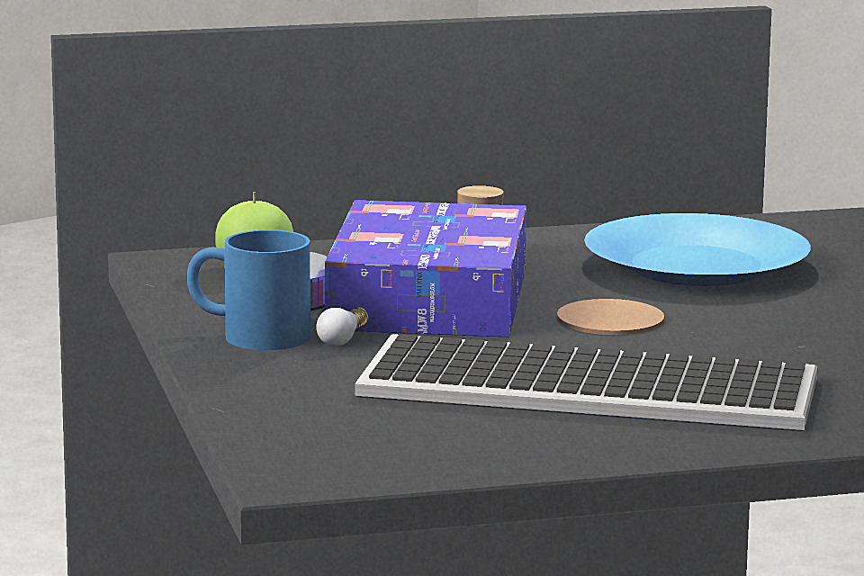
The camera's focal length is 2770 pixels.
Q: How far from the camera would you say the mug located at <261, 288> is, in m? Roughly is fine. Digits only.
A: 2.3
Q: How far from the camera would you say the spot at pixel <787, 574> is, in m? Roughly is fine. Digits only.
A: 4.3
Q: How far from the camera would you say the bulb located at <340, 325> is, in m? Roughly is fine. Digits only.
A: 2.3
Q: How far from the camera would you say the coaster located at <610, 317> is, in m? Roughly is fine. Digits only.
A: 2.4
